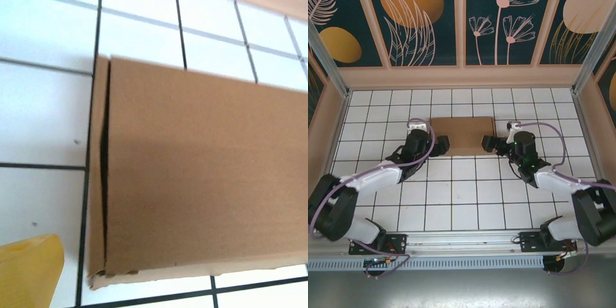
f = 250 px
<question>Would the gripper still be short of the box at (230,174) after advancing 53 millimeters in the direction it points?</question>
<answer>yes</answer>
<question>In this picture, the box at (230,174) is left of the gripper or right? Reply in plain English.</question>
<answer>Pretty sure it's right.</answer>
